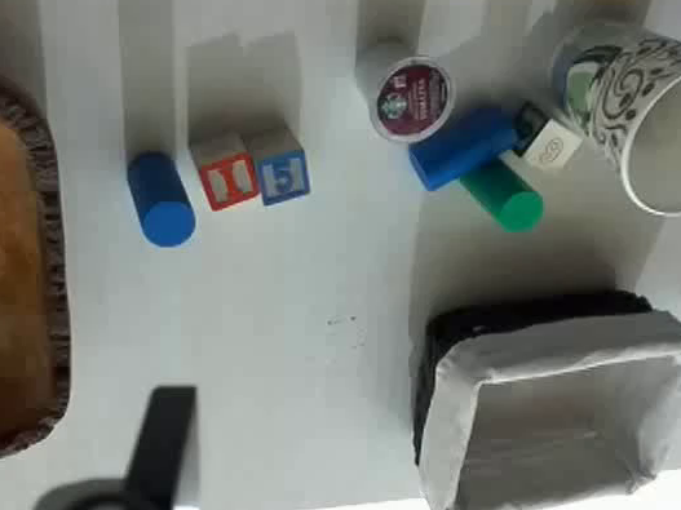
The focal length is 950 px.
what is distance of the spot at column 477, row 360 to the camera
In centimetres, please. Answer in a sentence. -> In this image, the depth of the spot at column 477, row 360 is roughly 60.9 cm.
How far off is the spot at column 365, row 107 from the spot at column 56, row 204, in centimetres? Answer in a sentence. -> From the spot at column 56, row 204 to the spot at column 365, row 107 it is 19.3 cm.
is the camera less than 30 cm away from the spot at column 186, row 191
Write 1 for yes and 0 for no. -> 0
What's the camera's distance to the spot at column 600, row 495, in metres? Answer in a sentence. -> Looking through the camera, the spot at column 600, row 495 is about 0.699 m away.
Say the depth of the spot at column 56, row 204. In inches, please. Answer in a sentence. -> The distance between the lens and the spot at column 56, row 204 is 18.8 in.
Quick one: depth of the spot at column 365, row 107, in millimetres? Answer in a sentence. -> The distance between the lens and the spot at column 365, row 107 is 570 mm.
